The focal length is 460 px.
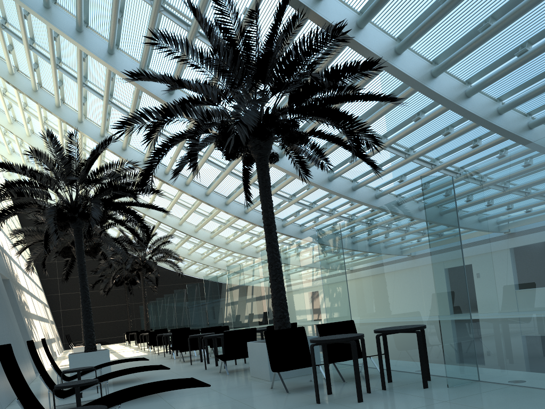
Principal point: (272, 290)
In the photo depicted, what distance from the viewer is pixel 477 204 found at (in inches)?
223

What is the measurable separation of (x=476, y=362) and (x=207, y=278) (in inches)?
457

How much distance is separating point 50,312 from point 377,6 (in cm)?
3109

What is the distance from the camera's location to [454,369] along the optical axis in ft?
18.8

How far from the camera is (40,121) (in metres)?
20.7

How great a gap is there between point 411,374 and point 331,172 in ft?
33.8

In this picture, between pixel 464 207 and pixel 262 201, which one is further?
pixel 262 201

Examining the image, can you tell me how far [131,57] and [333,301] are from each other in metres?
10.2

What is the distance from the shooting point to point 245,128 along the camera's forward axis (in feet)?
22.4

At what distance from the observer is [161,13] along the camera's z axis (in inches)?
430

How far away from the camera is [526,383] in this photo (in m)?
5.24

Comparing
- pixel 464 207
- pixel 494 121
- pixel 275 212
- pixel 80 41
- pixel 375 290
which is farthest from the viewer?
pixel 275 212

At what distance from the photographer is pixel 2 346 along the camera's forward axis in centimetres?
469

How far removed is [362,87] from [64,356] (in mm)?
21097

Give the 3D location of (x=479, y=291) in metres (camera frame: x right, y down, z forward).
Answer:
(2.56, 0.01, 5.75)

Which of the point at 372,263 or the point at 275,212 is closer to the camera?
the point at 372,263

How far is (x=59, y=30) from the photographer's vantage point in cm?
1282

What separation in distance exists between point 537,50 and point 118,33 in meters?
10.5

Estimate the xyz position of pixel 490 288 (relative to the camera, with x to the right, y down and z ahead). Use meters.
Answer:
(2.63, -0.02, 5.58)

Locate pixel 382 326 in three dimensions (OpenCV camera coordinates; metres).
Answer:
(1.82, 0.58, 7.67)

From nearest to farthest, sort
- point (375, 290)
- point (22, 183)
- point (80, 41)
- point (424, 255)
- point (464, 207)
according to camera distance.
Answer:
point (464, 207) < point (424, 255) < point (375, 290) < point (22, 183) < point (80, 41)

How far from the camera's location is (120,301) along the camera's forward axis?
3655cm

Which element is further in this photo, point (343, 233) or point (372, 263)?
point (343, 233)
